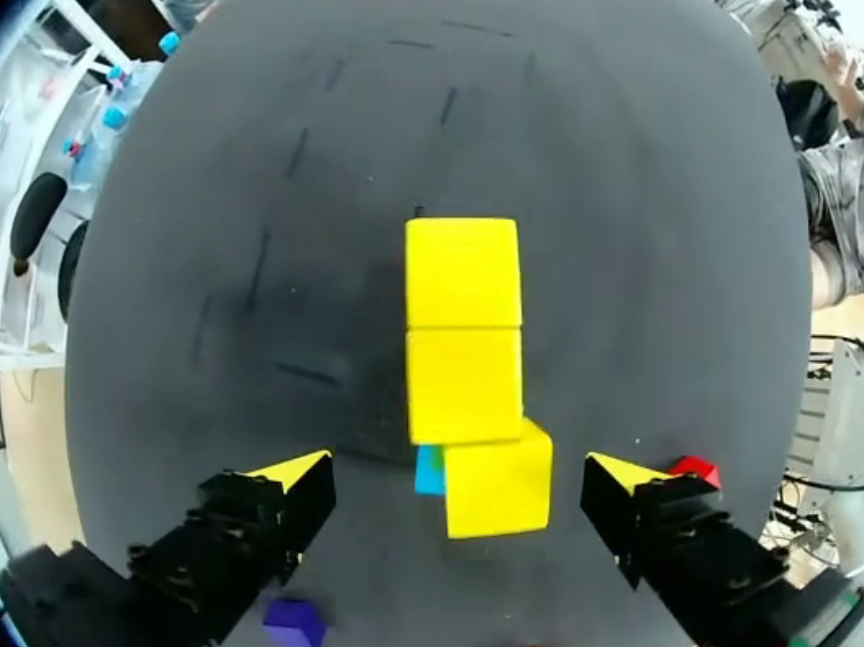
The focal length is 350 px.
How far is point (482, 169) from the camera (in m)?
0.184
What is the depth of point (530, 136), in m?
0.187
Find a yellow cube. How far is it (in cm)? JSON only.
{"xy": [464, 372], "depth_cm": 9.1}
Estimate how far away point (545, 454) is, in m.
0.090
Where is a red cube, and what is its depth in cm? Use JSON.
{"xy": [691, 464], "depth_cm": 17.9}
